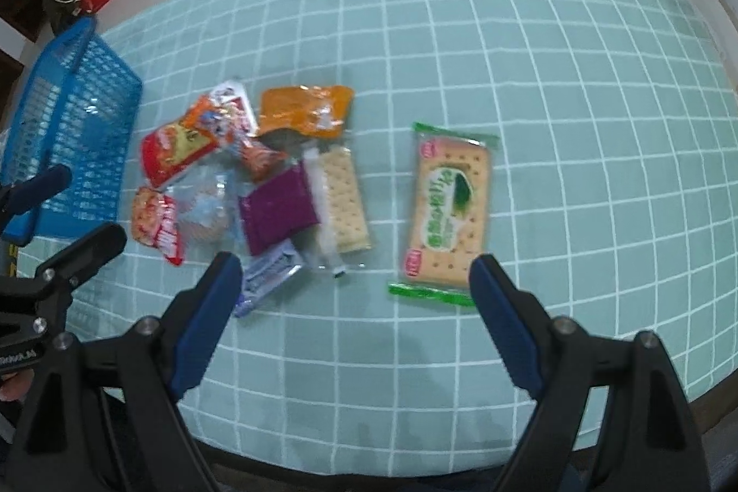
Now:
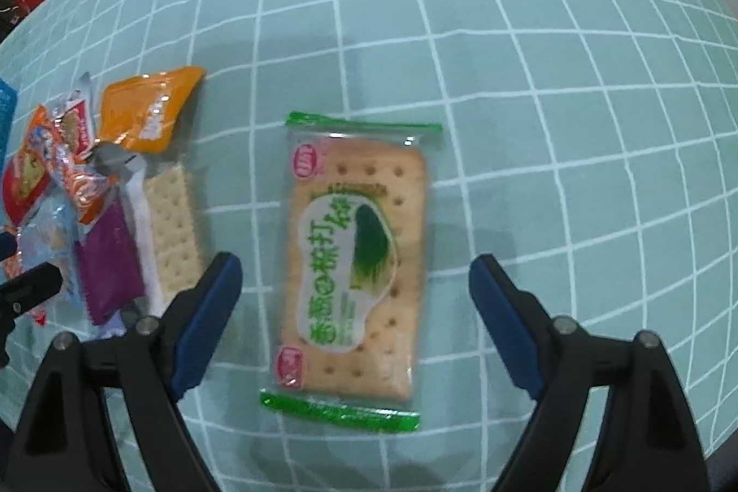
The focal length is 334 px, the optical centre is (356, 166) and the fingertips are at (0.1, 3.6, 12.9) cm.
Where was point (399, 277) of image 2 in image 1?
[475, 212]
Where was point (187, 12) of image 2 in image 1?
[330, 46]
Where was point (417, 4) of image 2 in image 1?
[485, 63]
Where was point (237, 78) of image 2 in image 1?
[378, 98]
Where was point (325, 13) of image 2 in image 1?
[431, 63]
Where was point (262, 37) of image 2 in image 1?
[392, 74]
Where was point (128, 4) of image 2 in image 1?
[270, 28]
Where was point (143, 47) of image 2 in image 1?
[295, 65]
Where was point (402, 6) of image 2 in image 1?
[477, 63]
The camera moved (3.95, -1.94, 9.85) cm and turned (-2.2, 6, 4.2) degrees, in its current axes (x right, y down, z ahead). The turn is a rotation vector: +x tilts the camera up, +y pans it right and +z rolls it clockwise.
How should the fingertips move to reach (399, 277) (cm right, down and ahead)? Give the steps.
Match in image 1: (475, 212)
Lens distortion: small
With the camera's turn undone = (475, 212) rotated by (2.2, -6, -4.2) degrees = (439, 191)
Shift in y = 191 − 277 = -86 px
Pixels from centre = 191 − 166 = 25 px
Depth = (focal length × move down − pixels from centre × move ahead) ÷ shift = (334 × (-1.94) − 25 × 9.85) ÷ (-86) = (-647.96 − 246.25) ÷ (-86) = -894.21 ÷ (-86) = 10.4 cm
Right of the camera ≈ 1.4 cm
Down from the camera ≈ 3.6 cm
From the fingertips = (right, down, depth) − fingertips = (1.4, 3.6, 10.4) − (0.1, 3.6, 12.9) = (1.3, 0.0, -2.5) cm
Between the fingers? yes
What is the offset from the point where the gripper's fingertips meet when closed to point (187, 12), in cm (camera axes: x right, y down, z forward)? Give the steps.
Match in image 1: (330, 46)
Lens distortion: too large to triangulate
Estimated depth ≈ 15.5 cm
Right of the camera ≈ -9.4 cm
Down from the camera ≈ -8.6 cm
From the fingertips = (right, down, depth) − fingertips = (-9.4, -8.6, 15.5) − (0.1, 3.6, 12.9) = (-9.5, -12.2, 2.6) cm
Between the fingers? no
